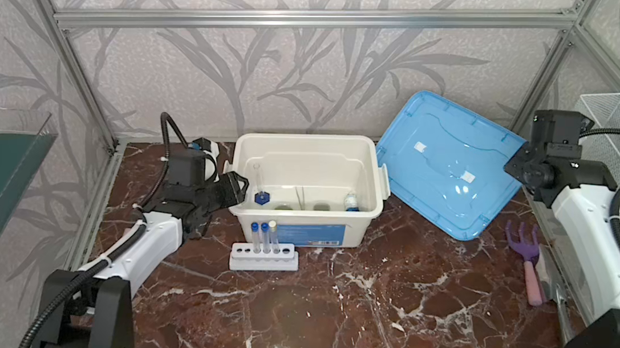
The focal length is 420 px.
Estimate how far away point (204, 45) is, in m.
1.047
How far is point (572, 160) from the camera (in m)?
0.587
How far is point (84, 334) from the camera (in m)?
0.473
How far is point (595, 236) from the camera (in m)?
0.503
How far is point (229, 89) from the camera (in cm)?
115.7
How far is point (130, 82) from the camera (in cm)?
113.3
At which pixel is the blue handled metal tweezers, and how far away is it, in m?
(289, 316), 0.908 m
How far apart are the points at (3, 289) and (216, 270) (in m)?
0.426
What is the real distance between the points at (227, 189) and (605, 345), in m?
0.617
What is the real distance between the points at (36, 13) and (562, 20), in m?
1.192
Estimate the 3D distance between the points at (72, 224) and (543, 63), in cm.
129.4
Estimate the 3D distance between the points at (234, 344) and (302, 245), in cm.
26.7
